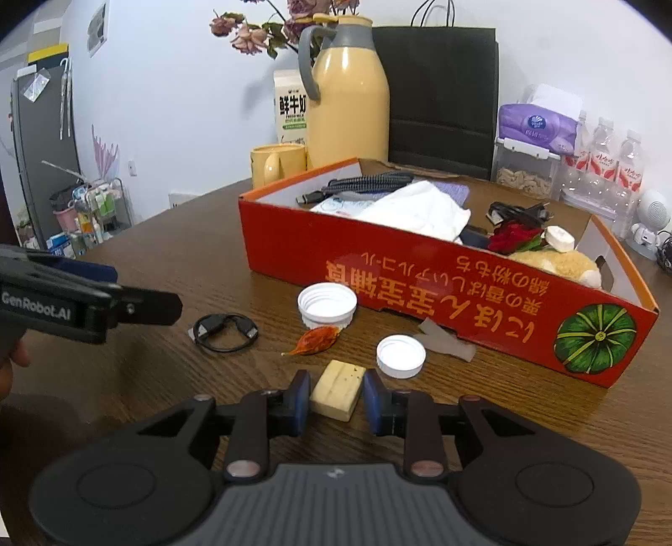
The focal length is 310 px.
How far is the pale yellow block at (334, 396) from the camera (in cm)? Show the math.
Actual span: about 2.9 cm
Opposite edges: (327, 417), (346, 362)
Apparent span = sqrt((346 - 327)^2 + (417 - 362)^2) = 58 px
Distance = focal length * actual span / apparent span = 310 * 2.9 / 58 = 15.5 cm
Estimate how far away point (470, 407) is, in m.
0.08
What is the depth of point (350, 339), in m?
0.21
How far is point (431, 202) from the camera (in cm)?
24.9
